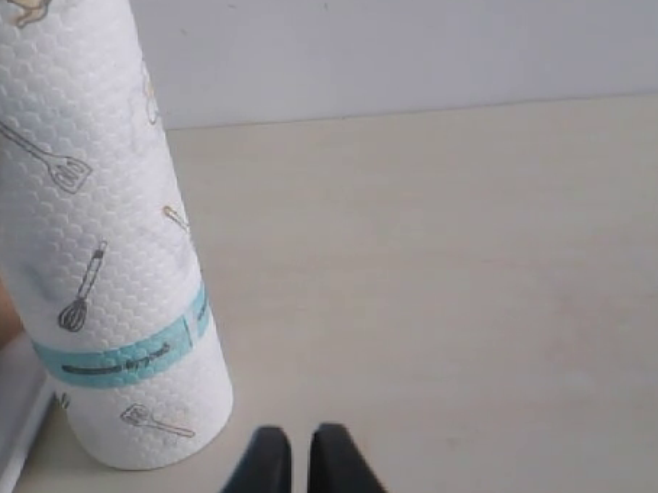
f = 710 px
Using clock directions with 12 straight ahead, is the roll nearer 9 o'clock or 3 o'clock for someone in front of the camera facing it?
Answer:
3 o'clock.
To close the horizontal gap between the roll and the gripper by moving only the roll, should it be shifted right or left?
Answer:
Right.
